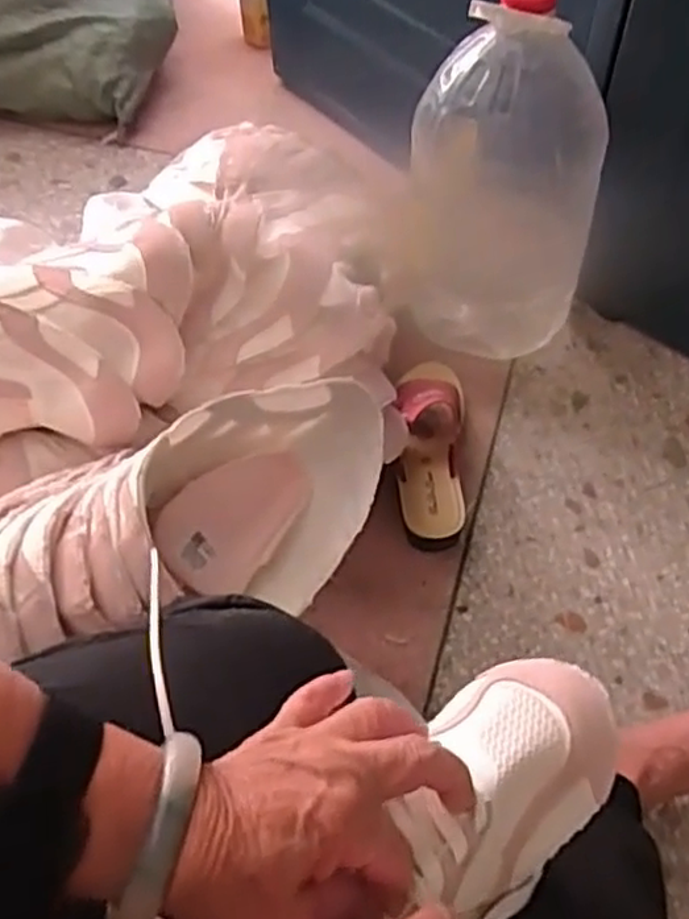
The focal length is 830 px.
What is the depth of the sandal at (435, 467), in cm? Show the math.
Opposite edges: (429, 361), (431, 550)
Real size ≈ 19.8 cm
Size in pixels = √((431 - 429)² + (550 - 361)²) = 189 px
Depth = focal length · real size / size in pixels = 830 · 19.8 / 189 = 87.0 cm
